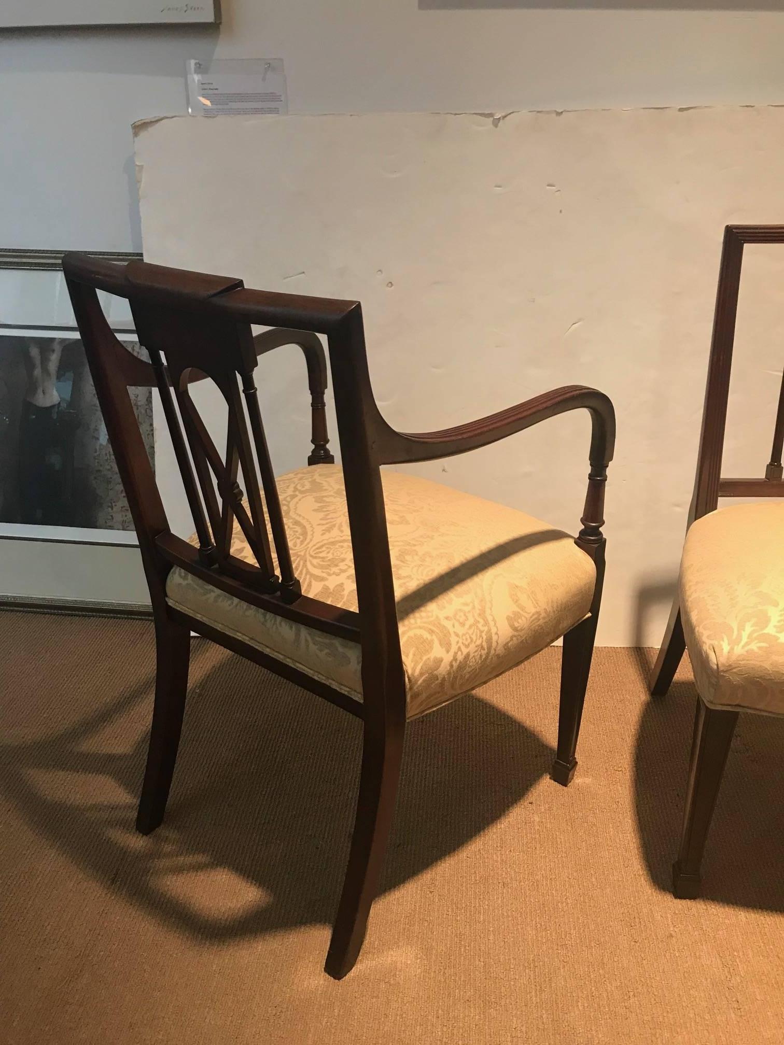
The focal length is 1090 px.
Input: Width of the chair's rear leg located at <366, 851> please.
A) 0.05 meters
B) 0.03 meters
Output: A
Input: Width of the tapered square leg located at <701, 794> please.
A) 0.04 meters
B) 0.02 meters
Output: A
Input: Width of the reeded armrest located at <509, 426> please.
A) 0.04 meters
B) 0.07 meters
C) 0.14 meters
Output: A
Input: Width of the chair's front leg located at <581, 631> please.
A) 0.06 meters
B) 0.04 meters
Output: B
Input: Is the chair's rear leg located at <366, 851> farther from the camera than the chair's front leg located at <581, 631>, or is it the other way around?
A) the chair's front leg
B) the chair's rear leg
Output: A
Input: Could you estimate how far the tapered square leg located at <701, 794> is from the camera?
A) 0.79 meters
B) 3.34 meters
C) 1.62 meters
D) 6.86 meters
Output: C
